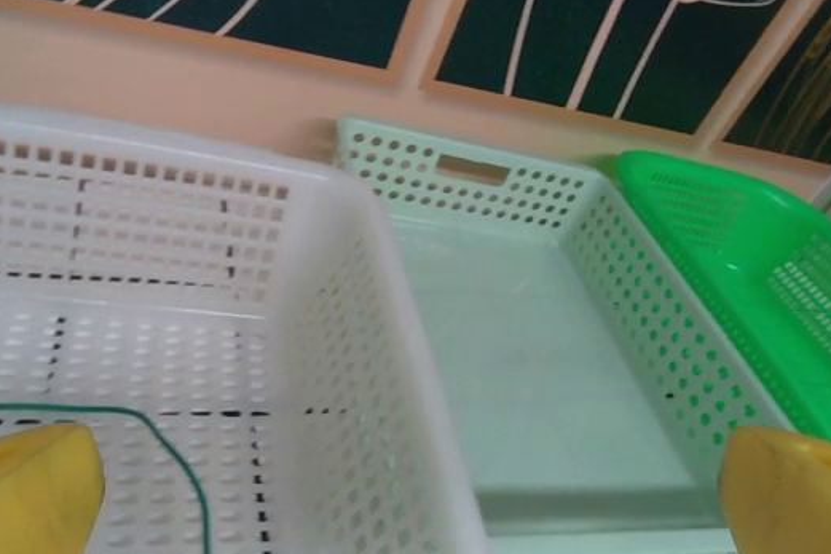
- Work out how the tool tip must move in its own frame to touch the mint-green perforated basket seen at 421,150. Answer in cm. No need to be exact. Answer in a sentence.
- Shift 1 centimetre right, 10 centimetres down and 42 centimetres forward.
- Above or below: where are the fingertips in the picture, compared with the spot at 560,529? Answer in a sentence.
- The fingertips appear above the spot at 560,529 in the picture.
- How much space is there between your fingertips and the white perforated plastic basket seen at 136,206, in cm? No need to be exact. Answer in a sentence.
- The gap is 30 centimetres.
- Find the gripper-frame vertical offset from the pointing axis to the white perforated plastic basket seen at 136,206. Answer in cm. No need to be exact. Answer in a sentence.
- Move the gripper 7 centimetres down.
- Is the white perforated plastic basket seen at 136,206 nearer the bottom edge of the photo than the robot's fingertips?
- No.
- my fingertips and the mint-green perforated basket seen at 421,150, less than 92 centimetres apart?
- Yes.
